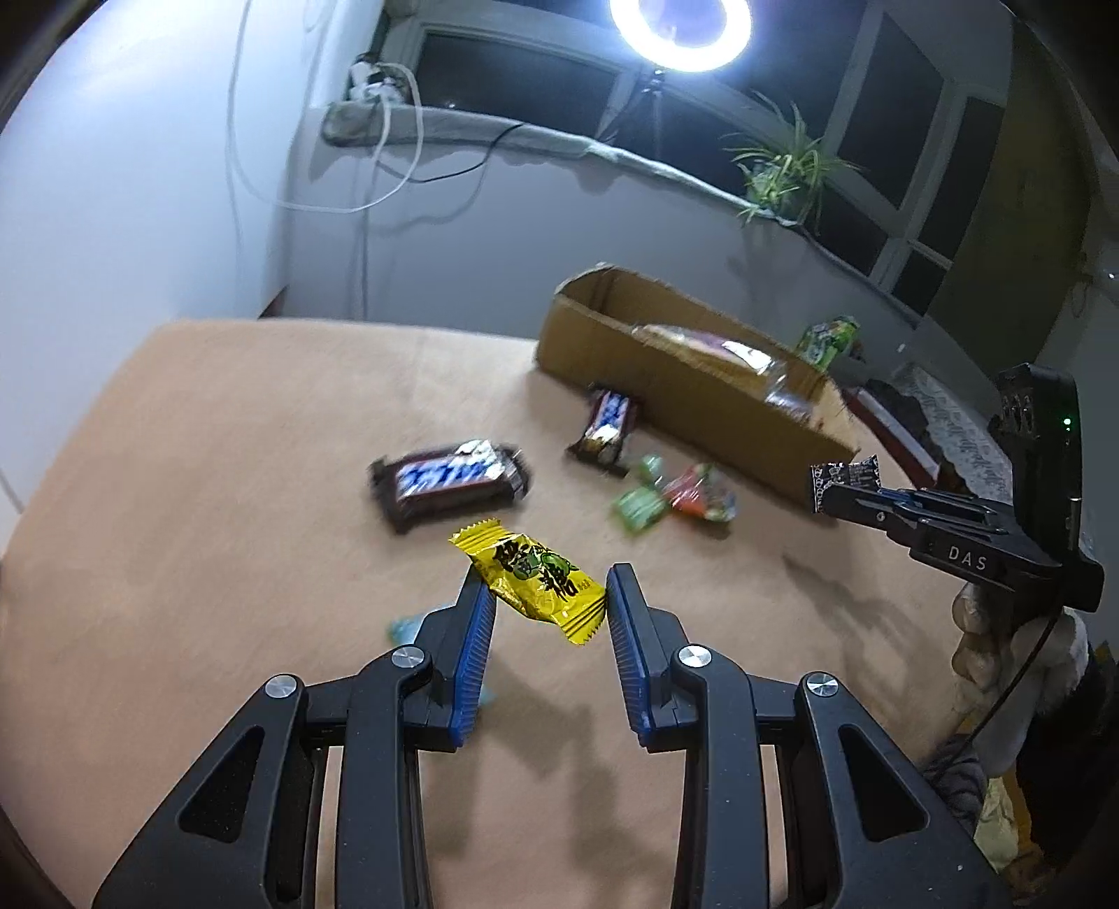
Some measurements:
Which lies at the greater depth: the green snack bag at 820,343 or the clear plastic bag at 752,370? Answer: The green snack bag is further away.
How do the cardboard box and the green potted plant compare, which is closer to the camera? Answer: The cardboard box is nearer.
